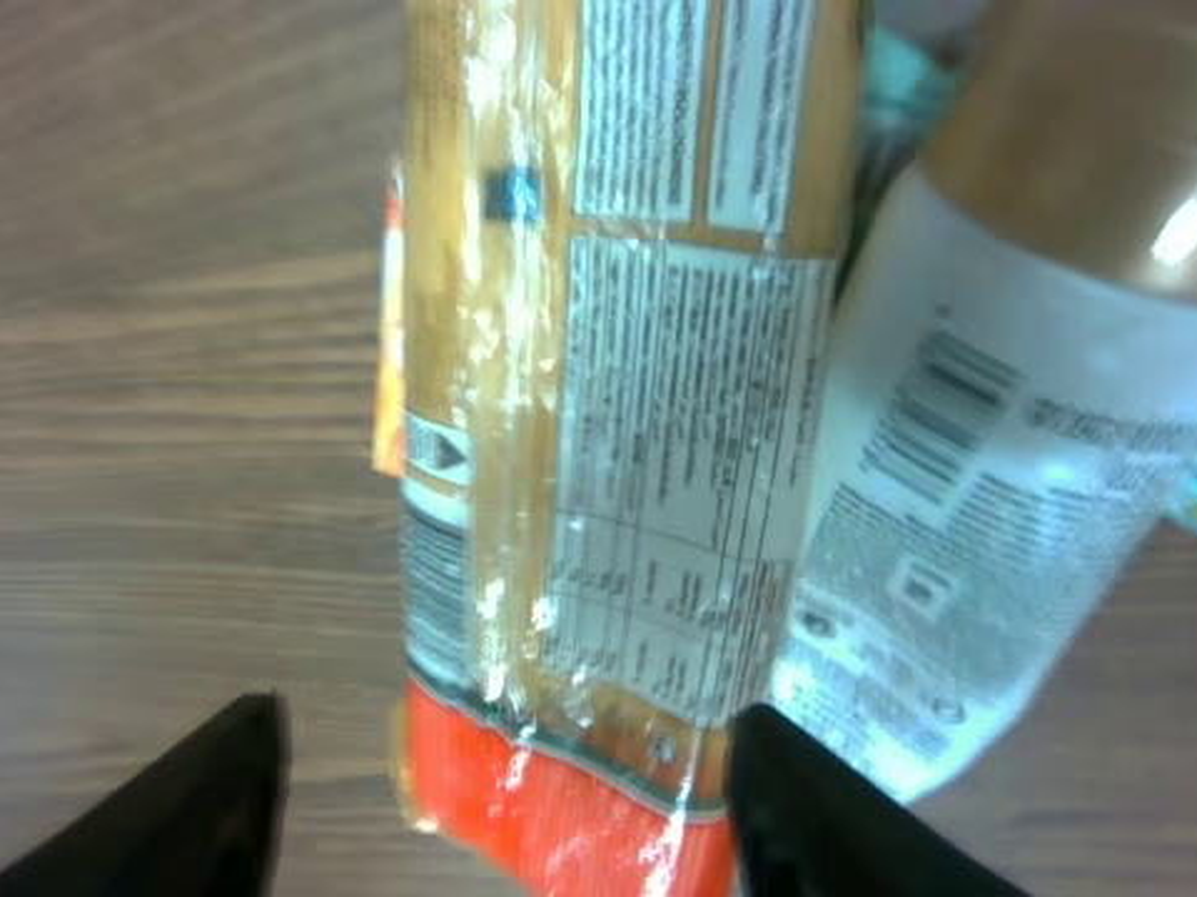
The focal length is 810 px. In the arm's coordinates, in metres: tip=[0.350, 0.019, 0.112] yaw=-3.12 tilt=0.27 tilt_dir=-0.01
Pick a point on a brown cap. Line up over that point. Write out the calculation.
Brown cap: pixel (1170, 155)
Where the gripper would land: (591, 521)
Error right in the image ≈ 0.061 m
Error up in the image ≈ 0.065 m
Image right, in the arm's axes = (cos(yaw), sin(yaw)) = (cos(-3.12), sin(-3.12)) = (-1.000, -0.022)
Image up, in the arm's axes = (-sin(yaw), cos(yaw)) = (0.022, -1.000)
Move = error right × image right + error up × image up = 0.061 × (-1.000, -0.022) + 0.065 × (0.022, -1.000) = (-0.060, -0.066) m
Goal = tip + move = (0.350, 0.019) + (-0.060, -0.066) = (0.290, -0.047) m
Length of the move = √((-0.060)² + (-0.066)²) = 0.089 m
Lined up before the move (within 0.02 m)? 0.089 ≥ 0.02, so no
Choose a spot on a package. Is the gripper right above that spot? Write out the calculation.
Package: pixel (589, 374)
Where the gripper would land: (591, 521)
Error right in the image ≈ -0.002 m
Error up in the image ≈ 0.027 m
Image right, in the arm's axes = (cos(yaw), sin(yaw)) = (cos(-3.12), sin(-3.12)) = (-1.000, -0.022)
Image up, in the arm's axes = (-sin(yaw), cos(yaw)) = (0.022, -1.000)
Move = error right × image right + error up × image up = -0.002 × (-1.000, -0.022) + 0.027 × (0.022, -1.000) = (0.003, -0.027) m
Goal = tip + move = (0.350, 0.019) + (0.003, -0.027) = (0.353, -0.008) m
Length of the move = √(0.003² + (-0.027)²) = 0.027 m
Lined up (within 0.02 m)? 0.027 ≥ 0.02, so no
